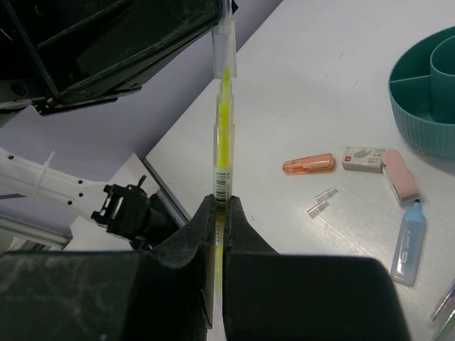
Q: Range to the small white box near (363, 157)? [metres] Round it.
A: 0.40
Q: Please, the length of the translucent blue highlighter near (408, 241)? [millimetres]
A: 104
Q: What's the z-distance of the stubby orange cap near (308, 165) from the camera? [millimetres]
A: 444
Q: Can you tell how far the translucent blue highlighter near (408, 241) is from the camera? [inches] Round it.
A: 13
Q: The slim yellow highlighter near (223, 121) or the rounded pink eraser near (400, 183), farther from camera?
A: rounded pink eraser
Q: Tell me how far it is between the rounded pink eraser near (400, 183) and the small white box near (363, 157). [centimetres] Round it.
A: 7
